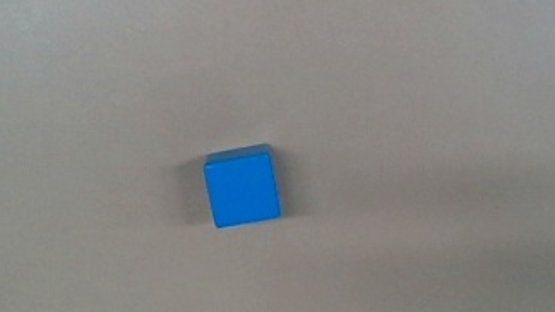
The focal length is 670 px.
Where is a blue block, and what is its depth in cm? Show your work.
Position in the image: (240, 180)
Opposite edges: (235, 150), (247, 221)
Size in the image = sqrt((247 - 235)**2 + (221 - 150)**2) = 72 px
True size ~ 5.4 cm
Distance = focal length * true size / size in the image = 670 * 5.4 / 72 = 50.3 cm
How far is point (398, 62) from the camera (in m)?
0.532
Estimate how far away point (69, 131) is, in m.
0.526
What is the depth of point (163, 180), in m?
0.536
